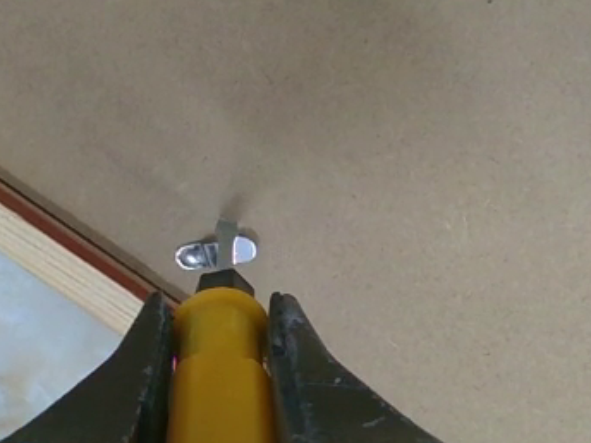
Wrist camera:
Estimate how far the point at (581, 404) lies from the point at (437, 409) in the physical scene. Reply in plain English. distance from the point at (437, 409) to the point at (581, 404) is roughly 40 millimetres
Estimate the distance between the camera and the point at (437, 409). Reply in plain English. The distance from the camera to the point at (437, 409) is 224 millimetres.
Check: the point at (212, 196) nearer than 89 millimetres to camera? No
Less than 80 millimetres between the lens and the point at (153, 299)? No
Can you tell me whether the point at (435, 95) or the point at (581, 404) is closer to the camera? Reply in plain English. In the depth comparison of the point at (435, 95) and the point at (581, 404), the closer one is the point at (435, 95).
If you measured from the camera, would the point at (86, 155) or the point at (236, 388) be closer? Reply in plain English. Looking at the point at (86, 155) and the point at (236, 388), the camera sits closer to the point at (236, 388).
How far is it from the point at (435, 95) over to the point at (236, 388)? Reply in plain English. The actual distance between the point at (435, 95) and the point at (236, 388) is close to 109 millimetres.
